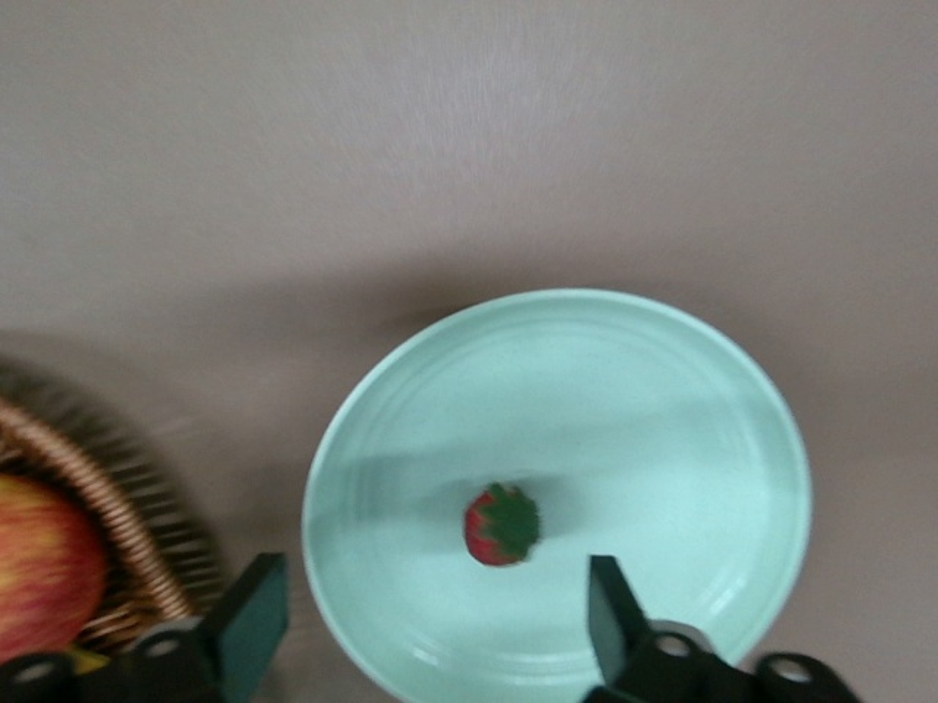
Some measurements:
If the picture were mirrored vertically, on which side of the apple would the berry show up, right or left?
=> right
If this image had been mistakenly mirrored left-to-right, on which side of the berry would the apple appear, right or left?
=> right
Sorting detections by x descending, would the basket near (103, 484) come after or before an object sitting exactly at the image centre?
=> after
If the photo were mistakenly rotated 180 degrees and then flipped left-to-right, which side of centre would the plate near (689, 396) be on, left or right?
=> right
